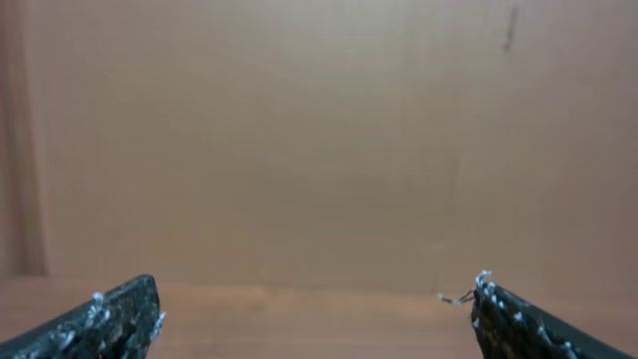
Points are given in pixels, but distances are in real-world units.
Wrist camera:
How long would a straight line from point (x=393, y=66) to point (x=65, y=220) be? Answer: distance from point (x=393, y=66) to point (x=65, y=220) is roughly 70.3 cm
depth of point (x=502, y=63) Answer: From the lens, point (x=502, y=63) is about 60.6 cm away.
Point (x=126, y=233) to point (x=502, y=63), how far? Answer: The straight-line distance between point (x=126, y=233) and point (x=502, y=63) is 80.5 cm.
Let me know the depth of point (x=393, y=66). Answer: Point (x=393, y=66) appears at a camera distance of 59.7 cm.
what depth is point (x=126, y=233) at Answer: The distance from the camera to point (x=126, y=233) comes out to 64.6 cm.
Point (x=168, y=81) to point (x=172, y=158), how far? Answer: The distance from point (x=168, y=81) to point (x=172, y=158) is 14.1 cm.
